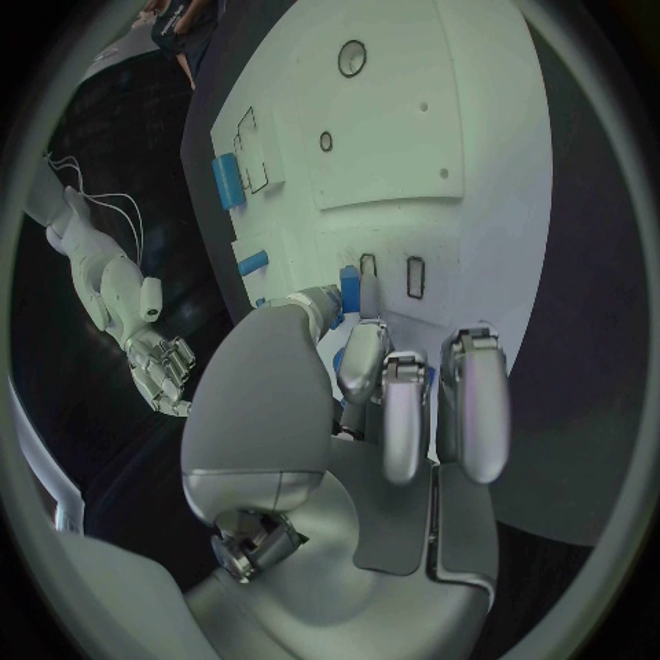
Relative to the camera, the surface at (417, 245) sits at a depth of 4.1 inches.
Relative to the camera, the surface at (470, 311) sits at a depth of 4.0 inches.
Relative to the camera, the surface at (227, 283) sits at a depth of 16.9 inches.
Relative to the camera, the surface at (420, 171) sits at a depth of 3.3 inches.
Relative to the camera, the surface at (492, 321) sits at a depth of 3.7 inches.
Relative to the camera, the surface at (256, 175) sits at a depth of 6.1 inches.
